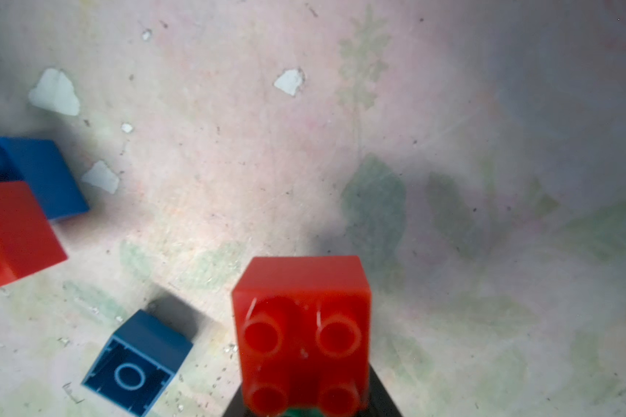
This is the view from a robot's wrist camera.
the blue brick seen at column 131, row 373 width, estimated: 32 millimetres
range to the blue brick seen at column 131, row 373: 116 millimetres
